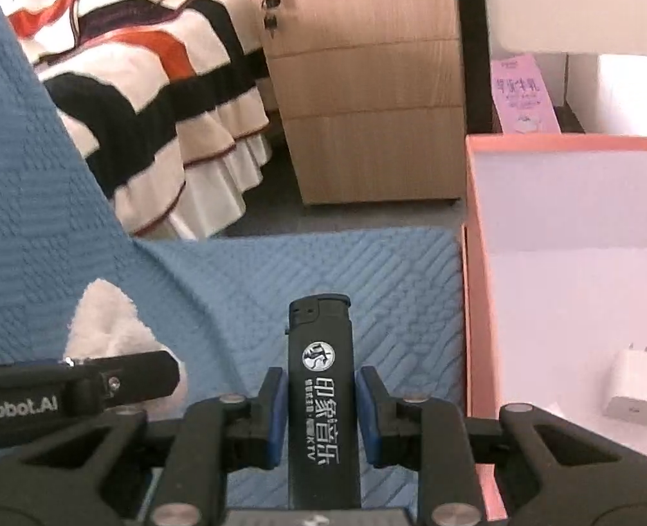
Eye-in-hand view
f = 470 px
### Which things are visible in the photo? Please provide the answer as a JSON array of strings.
["black lighter", "black gripper", "blue quilted fabric", "pink open box", "white plug", "wooden drawer cabinet", "striped fabric", "fluffy white item", "pink packet"]

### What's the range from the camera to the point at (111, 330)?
The point at (111, 330) lies at roughly 0.201m from the camera.

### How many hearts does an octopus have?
Three.

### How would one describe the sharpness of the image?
Somewhat soft, with limited fine detail.

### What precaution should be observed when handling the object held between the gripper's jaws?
Keep it away from heat and flames.

